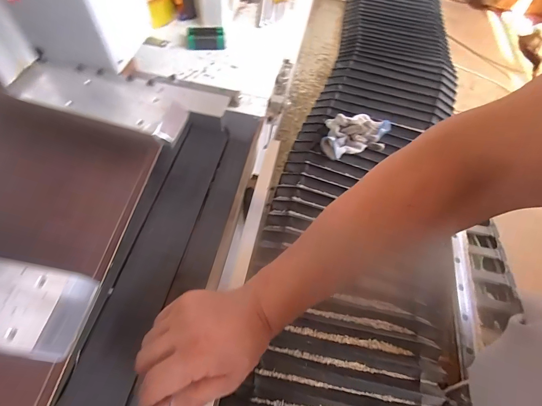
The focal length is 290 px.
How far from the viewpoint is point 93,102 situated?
371 mm

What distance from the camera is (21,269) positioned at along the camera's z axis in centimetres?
26.2

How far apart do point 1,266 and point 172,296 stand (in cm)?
16.6

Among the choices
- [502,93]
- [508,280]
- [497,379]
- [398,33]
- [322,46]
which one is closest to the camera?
[497,379]

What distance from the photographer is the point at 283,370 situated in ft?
1.602

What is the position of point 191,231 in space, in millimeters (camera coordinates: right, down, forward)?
(-112, 40, 411)

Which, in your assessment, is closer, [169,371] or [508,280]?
[169,371]

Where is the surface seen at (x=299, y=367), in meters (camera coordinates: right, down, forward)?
(0.047, 0.279, 0.492)

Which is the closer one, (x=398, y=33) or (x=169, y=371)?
(x=169, y=371)

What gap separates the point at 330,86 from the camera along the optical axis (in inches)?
33.92

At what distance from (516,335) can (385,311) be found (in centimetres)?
32.5

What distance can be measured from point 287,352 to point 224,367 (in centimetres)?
28.7

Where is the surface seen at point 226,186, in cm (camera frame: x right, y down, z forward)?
(-6.8, -2.5, 44.6)

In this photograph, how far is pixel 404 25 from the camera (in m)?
1.027

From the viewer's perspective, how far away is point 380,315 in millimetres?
547

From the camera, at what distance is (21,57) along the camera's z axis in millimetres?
362

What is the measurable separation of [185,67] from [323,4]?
1.077m

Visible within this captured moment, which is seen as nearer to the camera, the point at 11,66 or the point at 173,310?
the point at 173,310

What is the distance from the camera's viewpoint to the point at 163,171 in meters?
0.432

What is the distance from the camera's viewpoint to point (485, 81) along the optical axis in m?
1.894

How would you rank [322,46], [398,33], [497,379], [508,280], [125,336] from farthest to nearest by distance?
[322,46] > [398,33] > [508,280] > [125,336] > [497,379]

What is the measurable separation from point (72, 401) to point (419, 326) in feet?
1.808

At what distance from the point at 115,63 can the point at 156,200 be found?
0.263 metres
